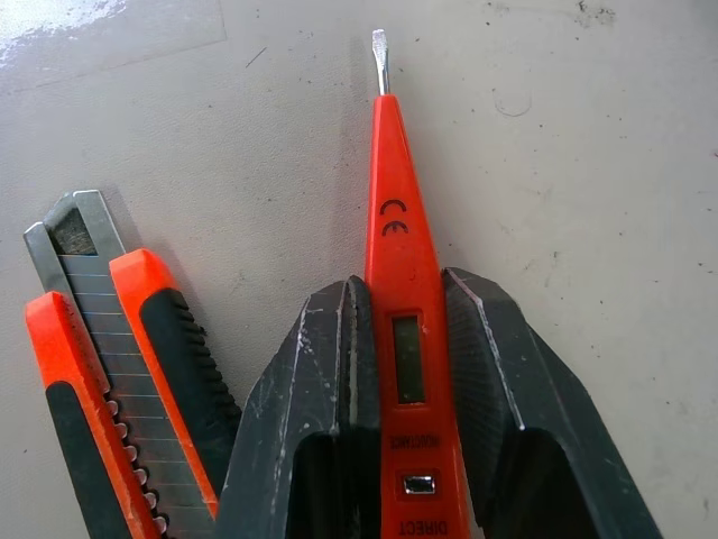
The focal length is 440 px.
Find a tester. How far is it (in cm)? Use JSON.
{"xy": [393, 258], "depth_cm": 9.1}
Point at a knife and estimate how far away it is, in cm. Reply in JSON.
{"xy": [112, 382], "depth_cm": 9.1}
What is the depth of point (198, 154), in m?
0.107
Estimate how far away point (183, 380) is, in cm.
8.8
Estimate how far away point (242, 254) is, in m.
0.102
